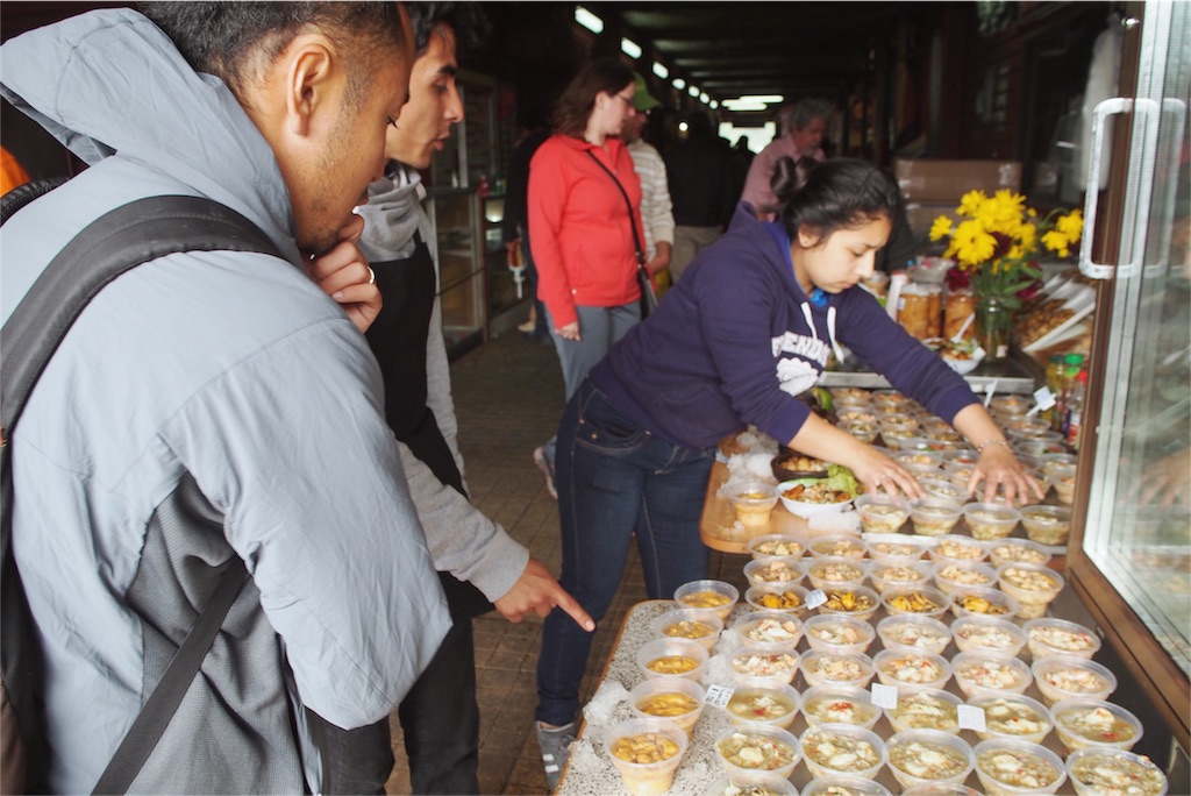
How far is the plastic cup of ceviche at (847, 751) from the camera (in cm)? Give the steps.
Edge pixels: (801, 748), (885, 752)
True span ≈ 14.8 cm
Span in pixels = √((885 - 801)² + (752 - 748)²) = 84 px
Focal length ≈ 880 px
Depth = focal length × true span / span in pixels = 880 × 14.8 / 84 = 155.0 cm
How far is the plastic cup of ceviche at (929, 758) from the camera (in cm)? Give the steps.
Edge pixels: (886, 757), (973, 758)
True span ≈ 15.2 cm
Span in pixels = √((973 - 886)² + (758 - 757)²) = 87 px
Depth = focal length × true span / span in pixels = 880 × 15.2 / 87 = 153.7 cm
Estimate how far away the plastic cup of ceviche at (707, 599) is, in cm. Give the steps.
Edge pixels: (676, 590), (735, 608)
True span ≈ 14.5 cm
Span in pixels = √((735 - 676)² + (608 - 590)²) = 62 px
Depth = focal length × true span / span in pixels = 880 × 14.5 / 62 = 205.8 cm
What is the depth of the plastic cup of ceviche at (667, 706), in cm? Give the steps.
Edge pixels: (631, 691), (700, 717)
True span ≈ 14.3 cm
Span in pixels = √((700 - 631)² + (717 - 691)²) = 74 px
Depth = focal length × true span / span in pixels = 880 × 14.3 / 74 = 170.1 cm
